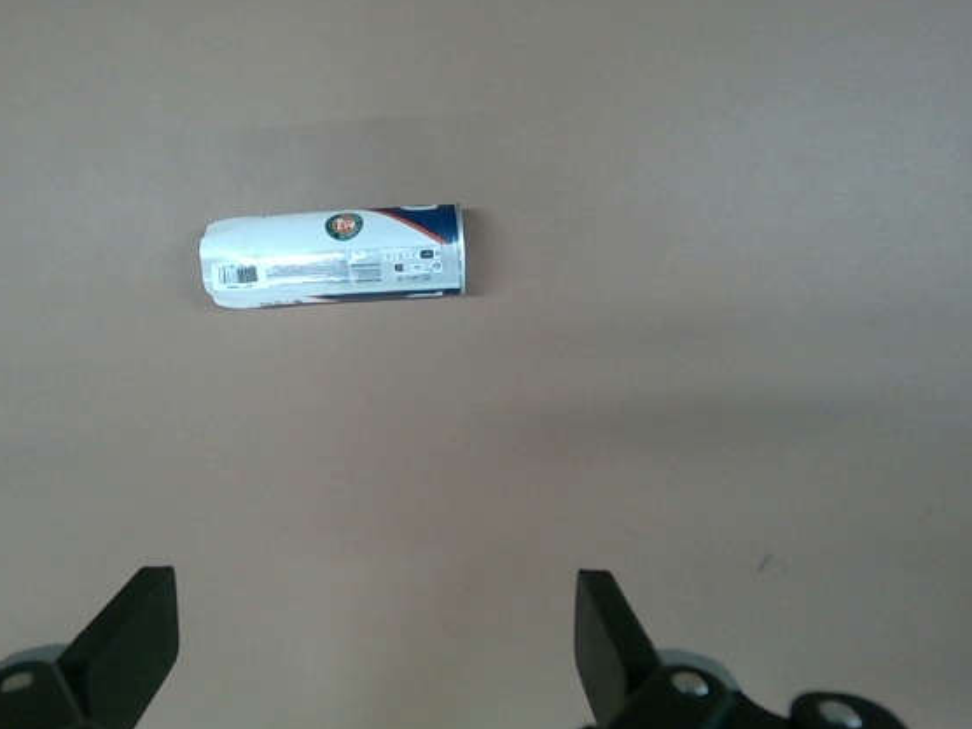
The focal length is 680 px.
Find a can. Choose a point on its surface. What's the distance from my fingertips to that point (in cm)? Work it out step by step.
Where the fingertips would meet: at (377, 608), depth ~ 16.4 cm
Can: at (369, 252), depth ~ 52.4 cm
Ahead = object depth - fingertip depth = 52.4 - 16.4 = 36.0 cm
Right of the fingertips ~ -2.8 cm
Down from the fingertips ~ -13.9 cm
Total distance = sqrt(ahead**2 + right**2 + down**2) = sqrt(36.0**2 + (-2.8)**2 + (-13.9)**2) = 38.7 cm
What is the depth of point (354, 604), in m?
0.645
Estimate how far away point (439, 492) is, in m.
0.627
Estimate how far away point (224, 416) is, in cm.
62.2
